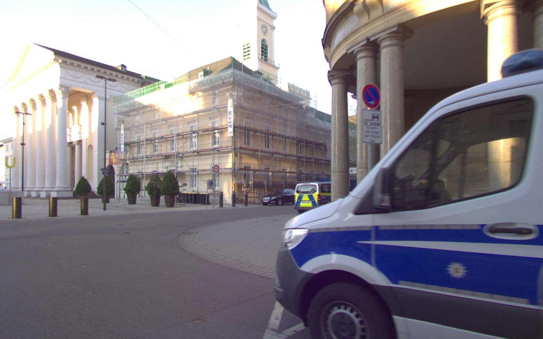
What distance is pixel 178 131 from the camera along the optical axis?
3778 cm

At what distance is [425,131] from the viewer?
2569 mm

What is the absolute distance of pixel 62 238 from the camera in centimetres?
1006

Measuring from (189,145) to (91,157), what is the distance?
78.1 ft

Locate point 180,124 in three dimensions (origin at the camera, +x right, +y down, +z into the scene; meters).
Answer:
(-10.28, -4.99, 37.61)

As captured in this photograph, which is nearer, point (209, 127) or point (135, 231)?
point (135, 231)

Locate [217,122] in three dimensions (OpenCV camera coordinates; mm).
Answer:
(-5546, -4651, 33980)

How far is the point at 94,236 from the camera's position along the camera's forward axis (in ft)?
35.6

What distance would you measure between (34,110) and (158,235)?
5422 centimetres

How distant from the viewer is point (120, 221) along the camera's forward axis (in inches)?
616

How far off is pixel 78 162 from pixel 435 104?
60.9 meters

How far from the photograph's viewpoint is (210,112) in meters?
34.3

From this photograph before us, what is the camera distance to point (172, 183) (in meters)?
28.3

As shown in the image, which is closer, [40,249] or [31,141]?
[40,249]

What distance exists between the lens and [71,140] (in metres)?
55.0

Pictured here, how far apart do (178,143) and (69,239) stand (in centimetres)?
2834

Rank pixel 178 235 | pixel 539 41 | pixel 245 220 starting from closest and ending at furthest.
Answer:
1. pixel 539 41
2. pixel 178 235
3. pixel 245 220

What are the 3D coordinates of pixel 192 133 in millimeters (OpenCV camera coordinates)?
(-8232, -3635, 34731)

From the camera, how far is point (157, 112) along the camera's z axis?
1591 inches

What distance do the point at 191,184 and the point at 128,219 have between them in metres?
19.8

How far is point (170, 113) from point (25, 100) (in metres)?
32.0

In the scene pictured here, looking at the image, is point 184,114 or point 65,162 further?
point 65,162

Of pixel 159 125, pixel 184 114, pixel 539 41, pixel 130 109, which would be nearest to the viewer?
pixel 539 41
